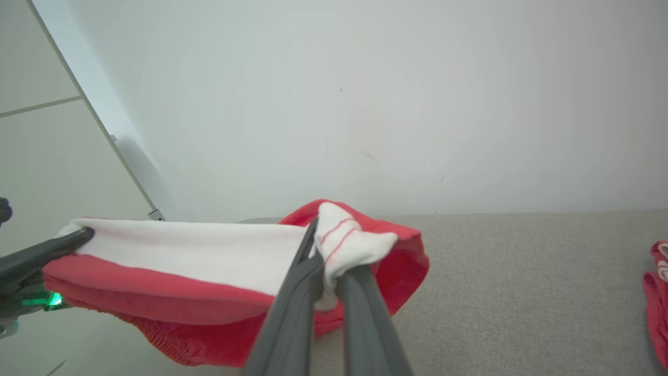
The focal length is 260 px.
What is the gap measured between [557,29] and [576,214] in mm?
283

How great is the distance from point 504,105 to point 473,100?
0.053 m

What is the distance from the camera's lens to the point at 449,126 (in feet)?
1.704

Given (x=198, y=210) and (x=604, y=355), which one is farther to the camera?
(x=198, y=210)

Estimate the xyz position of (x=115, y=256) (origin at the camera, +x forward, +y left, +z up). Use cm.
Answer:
(18.6, 16.1, -5.1)

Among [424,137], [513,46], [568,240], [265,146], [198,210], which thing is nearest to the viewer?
[568,240]

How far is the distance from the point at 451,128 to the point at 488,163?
3.97 inches

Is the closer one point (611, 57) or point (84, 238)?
point (84, 238)

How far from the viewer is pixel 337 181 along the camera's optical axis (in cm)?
71.1

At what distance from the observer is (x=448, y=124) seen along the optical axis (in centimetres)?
51.8

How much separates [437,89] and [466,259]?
13.18 inches

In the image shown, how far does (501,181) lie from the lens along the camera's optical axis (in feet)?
1.708

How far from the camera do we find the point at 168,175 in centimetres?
109.1

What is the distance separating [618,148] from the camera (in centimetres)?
40.9

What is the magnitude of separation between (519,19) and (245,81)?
1.992ft

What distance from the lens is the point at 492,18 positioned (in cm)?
41.1

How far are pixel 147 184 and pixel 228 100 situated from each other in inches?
28.18

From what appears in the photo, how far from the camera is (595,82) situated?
387 mm

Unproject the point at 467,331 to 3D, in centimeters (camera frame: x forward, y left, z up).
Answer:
(23.6, -12.4, -13.4)

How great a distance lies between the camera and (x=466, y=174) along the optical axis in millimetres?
548

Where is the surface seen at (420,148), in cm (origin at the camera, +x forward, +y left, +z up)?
(56.7, -19.1, 8.5)

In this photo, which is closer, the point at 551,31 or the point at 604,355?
the point at 604,355

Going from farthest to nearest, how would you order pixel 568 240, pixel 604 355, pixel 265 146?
pixel 265 146 → pixel 568 240 → pixel 604 355
